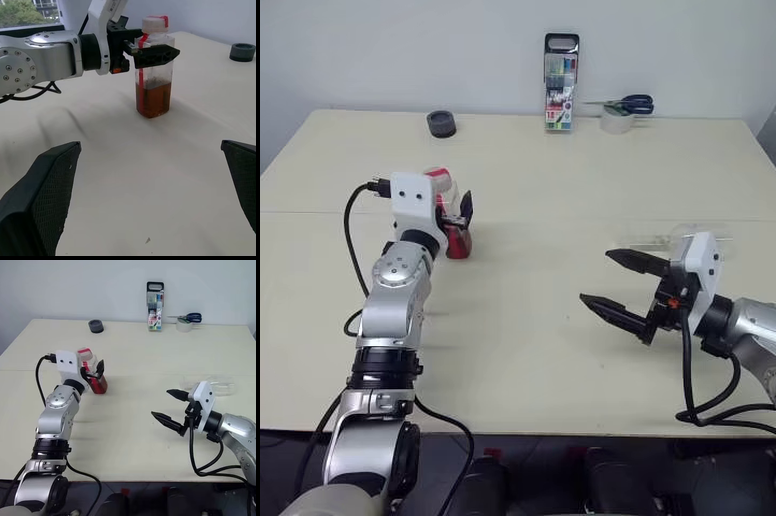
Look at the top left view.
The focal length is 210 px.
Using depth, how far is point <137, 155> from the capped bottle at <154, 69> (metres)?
Around 0.137m, point to point.
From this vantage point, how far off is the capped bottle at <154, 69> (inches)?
13.1in from the camera.
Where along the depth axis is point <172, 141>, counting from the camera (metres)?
It's about 0.340m away.
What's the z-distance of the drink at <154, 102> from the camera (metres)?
0.375m, roughly.
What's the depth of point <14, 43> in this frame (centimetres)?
Looks like 25.3cm.
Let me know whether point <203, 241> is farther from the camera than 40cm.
No
